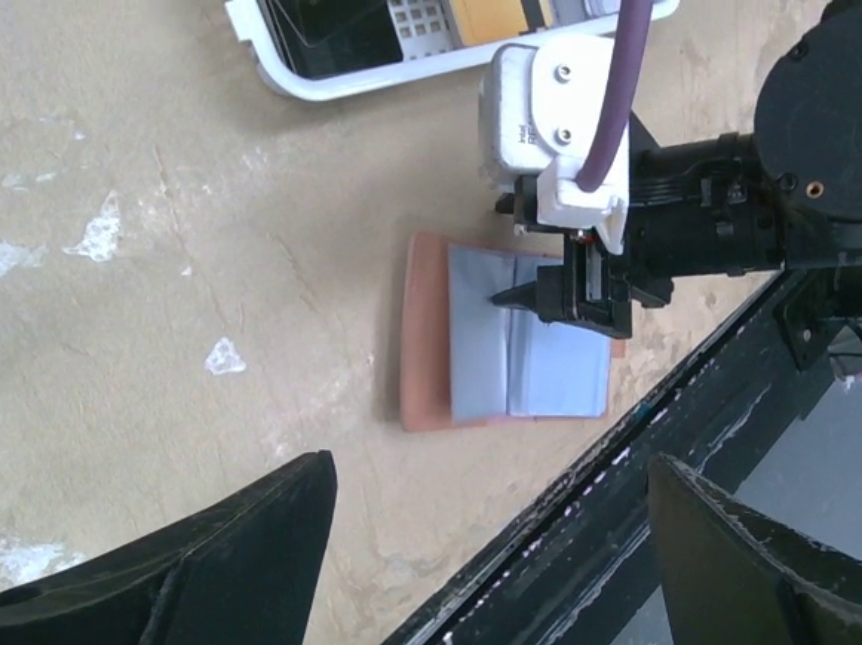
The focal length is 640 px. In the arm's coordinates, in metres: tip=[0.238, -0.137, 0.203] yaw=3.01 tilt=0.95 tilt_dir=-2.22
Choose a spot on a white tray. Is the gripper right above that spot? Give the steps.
White tray: at (431, 55)
Going straight down, the gripper lands at: (271, 392)
Offset right in the image ~ 0.066 m
Offset up in the image ~ 0.162 m
Image right, in the arm's axes = (cos(yaw), sin(yaw)) = (cos(3.01), sin(3.01)) = (-0.991, 0.131)
Image up, in the arm's axes = (-sin(yaw), cos(yaw)) = (-0.131, -0.991)
Move = offset right * image right + offset up * image up = 0.066 * (-0.991, 0.131) + 0.162 * (-0.131, -0.991) = (-0.087, -0.152) m
New position = tip + move = (0.238, -0.137) + (-0.087, -0.152) = (0.151, -0.289) m
Length of the move = sqrt((-0.087)**2 + (-0.152)**2) = 0.175 m
Lined up (within 0.02 m)? 0.175 >= 0.02, so no
